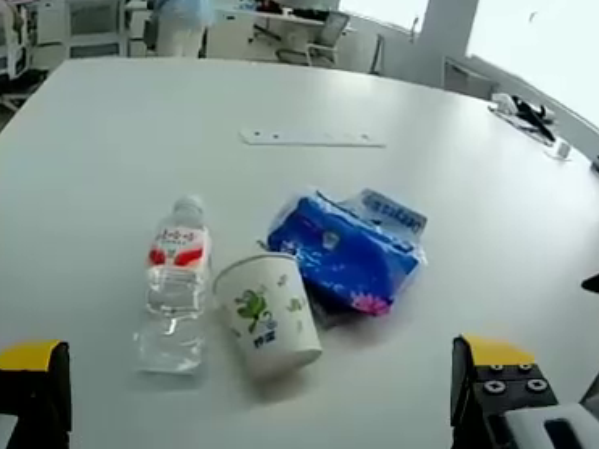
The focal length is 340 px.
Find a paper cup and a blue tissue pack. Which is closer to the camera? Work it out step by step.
Paper cup: pixel (259, 293), depth ≈ 23.8 cm
Blue tissue pack: pixel (356, 246), depth ≈ 31.2 cm
Compare the depths: 23.8 < 31.2
Answer: paper cup
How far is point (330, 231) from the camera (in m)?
0.317
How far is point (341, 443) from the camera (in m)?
0.196
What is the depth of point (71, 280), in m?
0.281
